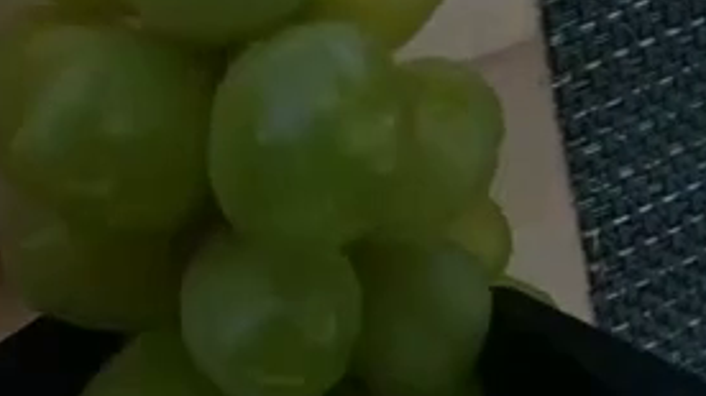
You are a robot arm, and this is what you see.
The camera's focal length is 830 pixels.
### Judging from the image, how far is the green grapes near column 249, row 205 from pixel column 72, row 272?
I get 22 millimeters.

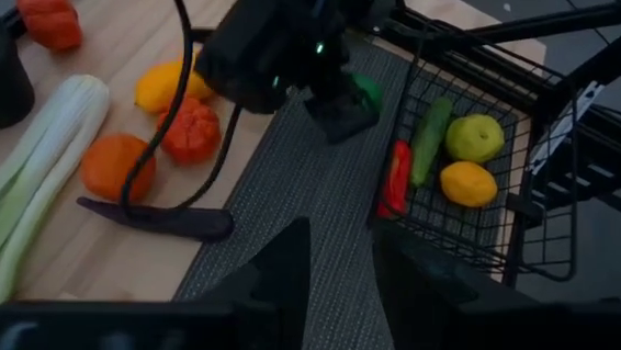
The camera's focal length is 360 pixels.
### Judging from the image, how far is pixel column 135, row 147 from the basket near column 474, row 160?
I get 436 millimeters.

